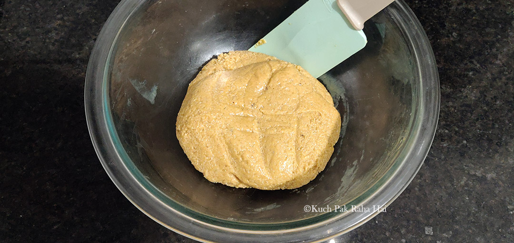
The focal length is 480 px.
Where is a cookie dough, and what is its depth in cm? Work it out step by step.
Pixel: (258, 122)
Edge pixels: (181, 108), (338, 137)
Apparent size = sqrt((338 - 181)^2 + (137 - 108)^2) = 160 px
Physical size ≈ 11.3 cm
Depth = focal length * physical size / apparent size = 480 * 11.3 / 160 = 33.9 cm
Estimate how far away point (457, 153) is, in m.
0.360
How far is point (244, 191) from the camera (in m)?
0.338
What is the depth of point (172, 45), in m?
0.355
